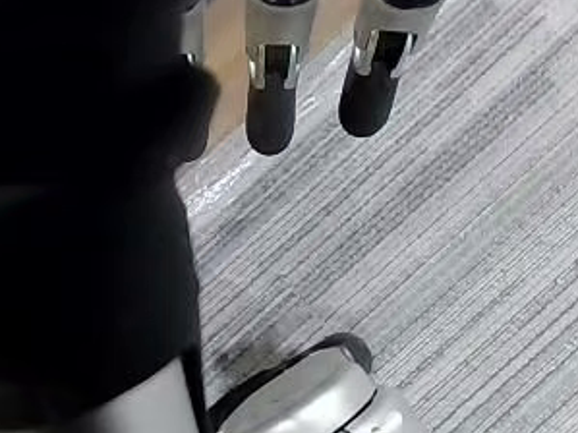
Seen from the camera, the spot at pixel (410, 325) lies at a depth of 54.5 cm.
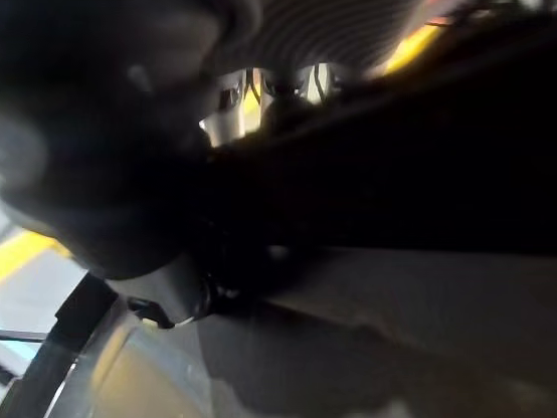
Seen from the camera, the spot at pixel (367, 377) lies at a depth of 7.5 cm.
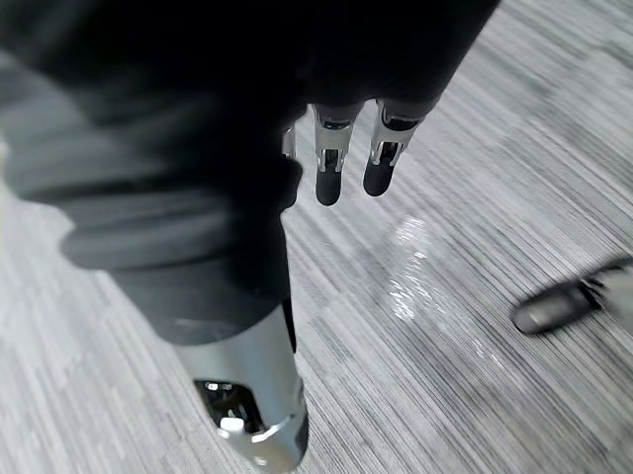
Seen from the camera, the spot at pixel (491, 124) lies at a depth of 54.0 cm.
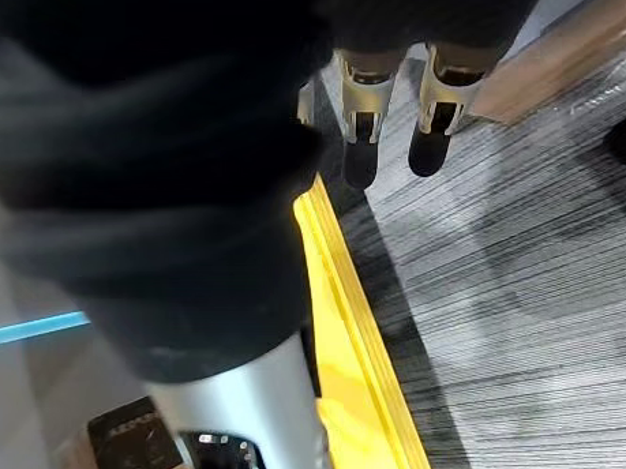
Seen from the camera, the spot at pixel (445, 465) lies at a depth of 73.3 cm.
